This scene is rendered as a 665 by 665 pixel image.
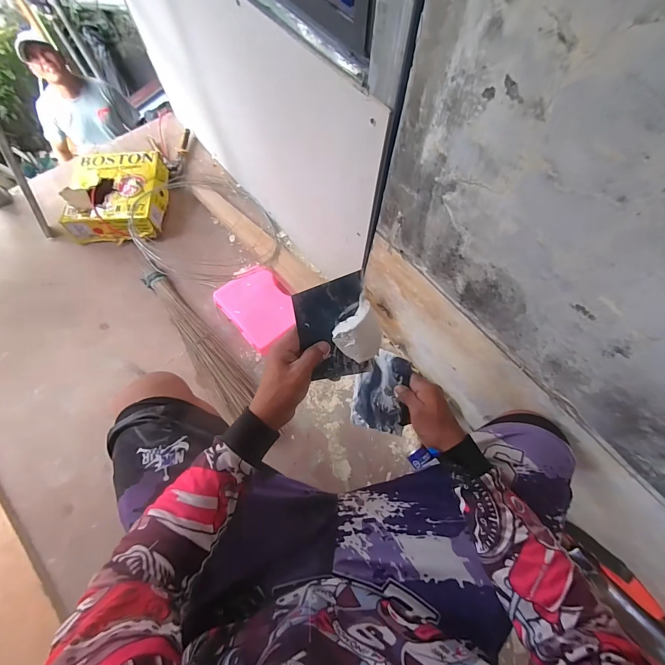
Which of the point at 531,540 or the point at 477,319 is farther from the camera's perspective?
the point at 477,319

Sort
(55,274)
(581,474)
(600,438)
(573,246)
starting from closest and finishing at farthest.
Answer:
1. (573,246)
2. (600,438)
3. (581,474)
4. (55,274)

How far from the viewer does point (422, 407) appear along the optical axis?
1.478ft

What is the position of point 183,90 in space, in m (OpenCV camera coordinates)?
(-0.437, -0.708, 0.952)

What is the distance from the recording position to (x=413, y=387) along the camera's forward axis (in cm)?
48.7

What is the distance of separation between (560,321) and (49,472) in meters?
1.036

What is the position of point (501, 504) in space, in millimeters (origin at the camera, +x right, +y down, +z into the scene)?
(208, 211, 399)

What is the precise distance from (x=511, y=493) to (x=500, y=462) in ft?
0.220

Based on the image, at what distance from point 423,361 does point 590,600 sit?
47.5cm

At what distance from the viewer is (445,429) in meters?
0.445

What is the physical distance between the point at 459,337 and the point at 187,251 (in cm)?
79.3

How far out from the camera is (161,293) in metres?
0.875

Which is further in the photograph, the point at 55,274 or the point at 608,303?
the point at 55,274

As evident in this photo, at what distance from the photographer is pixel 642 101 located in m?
0.225

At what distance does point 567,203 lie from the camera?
12.01 inches

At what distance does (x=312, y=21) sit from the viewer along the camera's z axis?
16.32 inches

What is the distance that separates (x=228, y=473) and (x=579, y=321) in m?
0.441

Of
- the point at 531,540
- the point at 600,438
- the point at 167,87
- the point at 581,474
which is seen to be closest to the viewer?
the point at 531,540

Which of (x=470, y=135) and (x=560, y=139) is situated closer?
(x=560, y=139)

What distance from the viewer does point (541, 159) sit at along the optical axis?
300 millimetres

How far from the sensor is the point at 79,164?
3.227 feet

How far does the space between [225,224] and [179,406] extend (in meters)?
0.631

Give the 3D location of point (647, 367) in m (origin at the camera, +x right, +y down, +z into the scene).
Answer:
(0.339, 0.038, 0.350)
